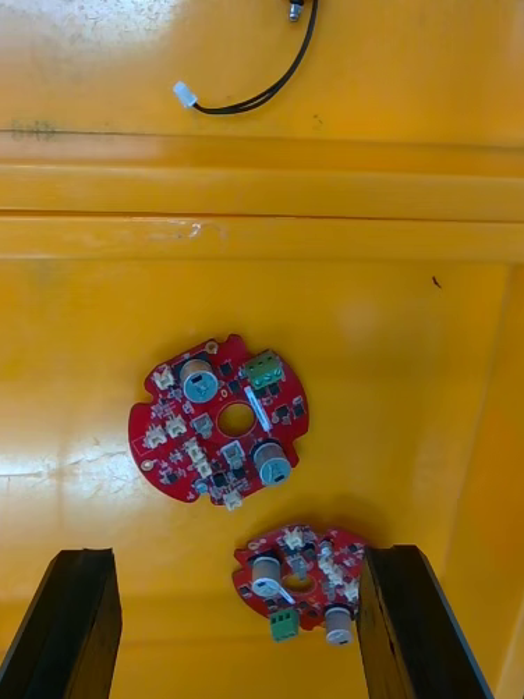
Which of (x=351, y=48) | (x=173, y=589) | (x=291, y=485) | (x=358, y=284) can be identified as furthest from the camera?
(x=173, y=589)

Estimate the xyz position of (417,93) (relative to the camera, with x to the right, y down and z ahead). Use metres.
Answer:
(0.067, -0.110, 0.229)

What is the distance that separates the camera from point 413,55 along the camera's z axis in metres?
0.22

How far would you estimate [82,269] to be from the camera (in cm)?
24.4

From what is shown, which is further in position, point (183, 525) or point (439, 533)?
point (439, 533)

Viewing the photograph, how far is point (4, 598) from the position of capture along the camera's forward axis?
1.081 ft

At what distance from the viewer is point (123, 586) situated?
33.4 centimetres

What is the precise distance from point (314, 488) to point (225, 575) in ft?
0.27

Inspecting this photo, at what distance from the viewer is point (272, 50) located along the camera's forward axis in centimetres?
21.5

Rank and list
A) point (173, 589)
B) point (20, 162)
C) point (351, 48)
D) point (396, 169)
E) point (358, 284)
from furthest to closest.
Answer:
point (173, 589) > point (358, 284) > point (351, 48) > point (396, 169) > point (20, 162)

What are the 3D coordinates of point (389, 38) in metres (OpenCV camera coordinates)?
(0.053, -0.129, 0.218)

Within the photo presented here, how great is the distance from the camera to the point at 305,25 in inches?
8.35

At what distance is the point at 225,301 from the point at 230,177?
0.302 ft

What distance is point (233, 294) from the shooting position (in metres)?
0.26

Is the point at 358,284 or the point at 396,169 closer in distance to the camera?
the point at 396,169

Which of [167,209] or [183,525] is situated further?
[183,525]

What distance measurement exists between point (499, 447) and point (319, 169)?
7.46 inches

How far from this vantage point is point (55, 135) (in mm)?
218

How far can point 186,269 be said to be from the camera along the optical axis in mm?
250

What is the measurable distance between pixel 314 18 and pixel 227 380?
0.16 meters

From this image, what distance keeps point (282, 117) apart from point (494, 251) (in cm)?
10.3

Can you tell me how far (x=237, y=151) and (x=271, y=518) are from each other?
208 mm

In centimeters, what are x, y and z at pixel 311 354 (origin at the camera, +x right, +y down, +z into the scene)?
(2.5, 0.2, 27.8)
